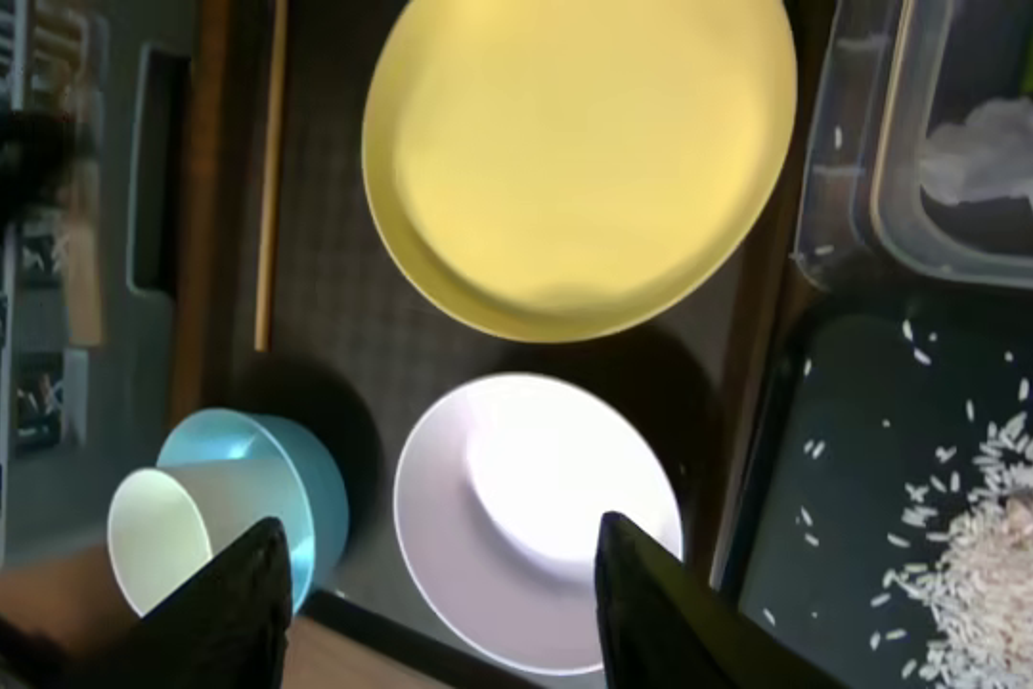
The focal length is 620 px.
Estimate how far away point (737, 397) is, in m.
0.25
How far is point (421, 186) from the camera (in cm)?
30.9
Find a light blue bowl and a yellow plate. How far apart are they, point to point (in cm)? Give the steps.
Light blue bowl: pixel (220, 433), depth ~ 33.8 cm
Yellow plate: pixel (578, 121), depth ~ 27.2 cm
Gap in the image plane ~ 23.1 cm
Depth gap = 33.8 - 27.2 = 6.6 cm
Straight-line distance = sqrt(gap in the image plane**2 + depth gap**2) = sqrt(23.1**2 + 6.6**2) = 24.0 cm
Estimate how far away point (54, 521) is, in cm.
36.3
